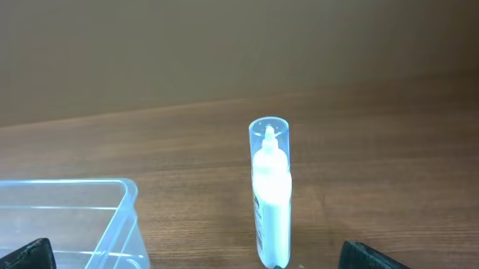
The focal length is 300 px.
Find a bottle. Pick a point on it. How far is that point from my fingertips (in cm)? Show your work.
Where the fingertips would meet: at (203, 254), depth: about 9.5 cm
Bottle: at (269, 128), depth: about 21.4 cm
Forward = object depth - fingertip depth = 21.4 - 9.5 = 11.9 cm
Right of the fingertips: about 4.7 cm
Down from the fingertips: about -4.7 cm
Distance = sqrt(forward^2 + right^2 + down^2) = sqrt(11.9^2 + 4.7^2 + (-4.7)^2) = 13.6 cm
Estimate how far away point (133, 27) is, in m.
0.545
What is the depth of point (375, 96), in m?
0.512
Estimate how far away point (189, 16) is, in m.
0.527
